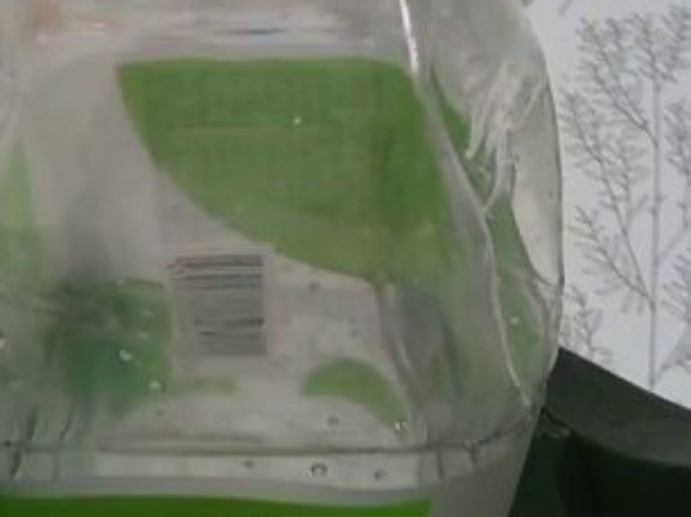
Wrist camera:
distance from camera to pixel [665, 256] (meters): 0.347
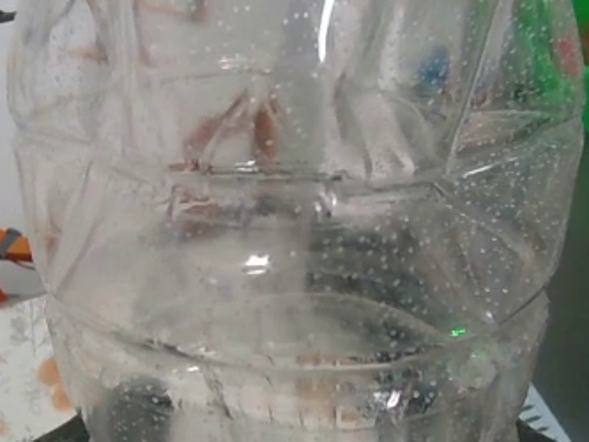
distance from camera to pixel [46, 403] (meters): 0.626
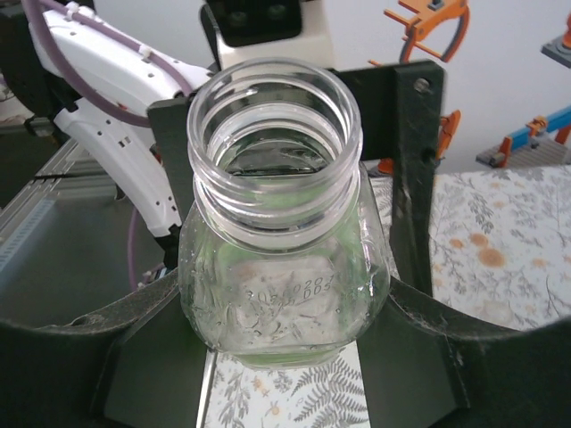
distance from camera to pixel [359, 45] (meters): 0.631
